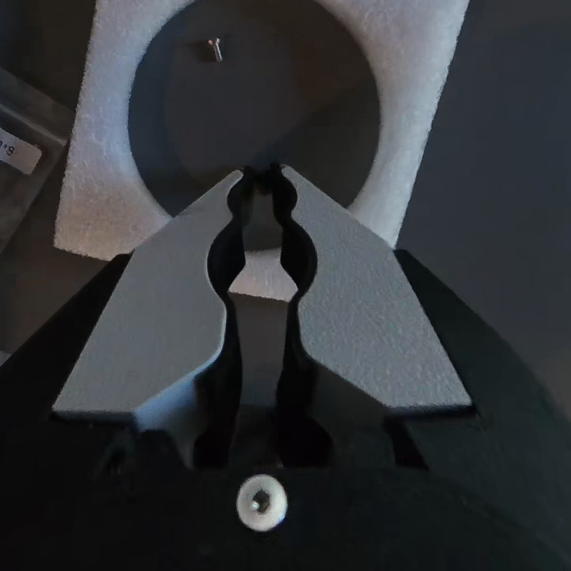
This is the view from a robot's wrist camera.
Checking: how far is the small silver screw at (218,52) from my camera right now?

Around 13.7 cm

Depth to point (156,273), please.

Around 9.0 cm

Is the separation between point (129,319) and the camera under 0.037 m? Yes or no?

No

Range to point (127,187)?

Around 13.9 cm

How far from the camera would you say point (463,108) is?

Around 15.5 cm

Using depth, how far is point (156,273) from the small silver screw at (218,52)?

Around 9.3 cm

